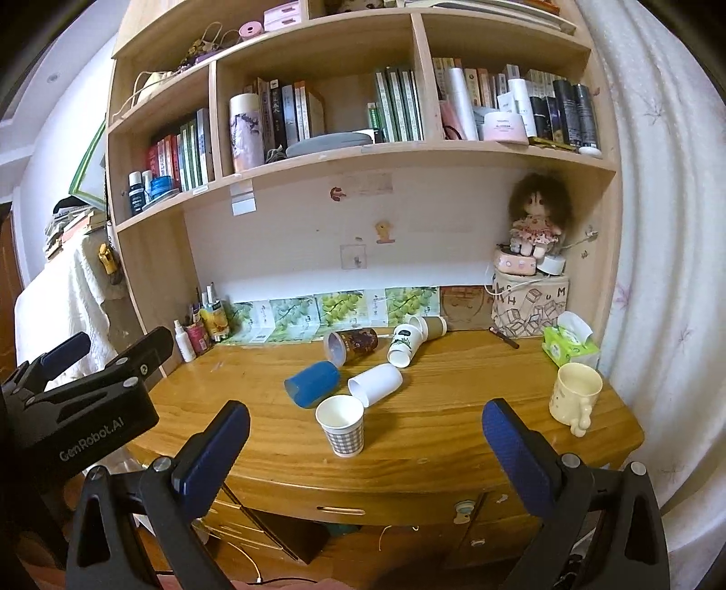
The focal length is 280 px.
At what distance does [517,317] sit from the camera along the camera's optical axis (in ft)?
2.095

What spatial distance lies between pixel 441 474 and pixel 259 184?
821 millimetres

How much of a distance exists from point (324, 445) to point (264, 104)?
70.1 cm

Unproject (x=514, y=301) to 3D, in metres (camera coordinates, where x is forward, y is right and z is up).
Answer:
(0.623, 0.362, 0.047)

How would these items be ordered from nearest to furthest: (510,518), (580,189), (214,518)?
(510,518), (580,189), (214,518)

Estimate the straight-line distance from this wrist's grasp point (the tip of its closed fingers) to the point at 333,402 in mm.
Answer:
312

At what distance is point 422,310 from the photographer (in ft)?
2.669

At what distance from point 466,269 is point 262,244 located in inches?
23.60

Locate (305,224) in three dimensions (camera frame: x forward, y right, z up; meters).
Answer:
(0.740, -0.173, 0.268)

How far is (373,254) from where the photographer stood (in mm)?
760

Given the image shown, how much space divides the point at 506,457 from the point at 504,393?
47.1 cm

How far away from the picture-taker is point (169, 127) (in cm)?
49.9

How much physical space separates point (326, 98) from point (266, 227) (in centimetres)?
41.5

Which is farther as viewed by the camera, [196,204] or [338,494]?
[196,204]

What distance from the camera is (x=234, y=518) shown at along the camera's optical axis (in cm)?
52.2

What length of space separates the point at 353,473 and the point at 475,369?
345 millimetres

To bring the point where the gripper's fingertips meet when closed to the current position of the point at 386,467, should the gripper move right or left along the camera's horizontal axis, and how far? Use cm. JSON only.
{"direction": "right", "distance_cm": 2.8}

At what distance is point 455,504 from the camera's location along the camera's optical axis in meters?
0.350

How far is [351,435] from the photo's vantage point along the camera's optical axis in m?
0.386

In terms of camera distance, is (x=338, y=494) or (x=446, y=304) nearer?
(x=338, y=494)

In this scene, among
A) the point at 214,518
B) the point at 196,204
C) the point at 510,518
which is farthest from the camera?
the point at 196,204

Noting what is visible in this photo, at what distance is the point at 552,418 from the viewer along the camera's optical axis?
1.332ft

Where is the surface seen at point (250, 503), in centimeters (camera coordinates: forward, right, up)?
(45.5, -24.4, -38.0)

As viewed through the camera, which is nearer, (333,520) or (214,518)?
(333,520)

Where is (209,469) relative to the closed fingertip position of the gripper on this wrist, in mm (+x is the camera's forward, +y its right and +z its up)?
(-57, -53, -13)

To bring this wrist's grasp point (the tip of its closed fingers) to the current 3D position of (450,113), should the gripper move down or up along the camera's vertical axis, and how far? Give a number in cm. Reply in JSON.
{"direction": "up", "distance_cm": 39.5}

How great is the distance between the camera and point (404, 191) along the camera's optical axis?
2.220 ft
